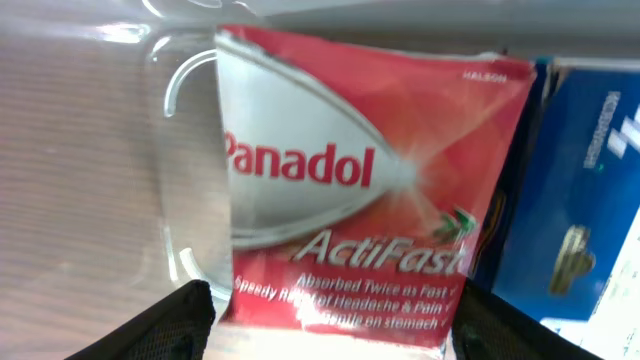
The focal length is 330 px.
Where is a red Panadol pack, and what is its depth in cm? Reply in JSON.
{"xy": [370, 129], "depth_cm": 7.0}
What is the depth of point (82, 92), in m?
0.12
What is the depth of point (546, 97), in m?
0.07
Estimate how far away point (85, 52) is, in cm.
11.4
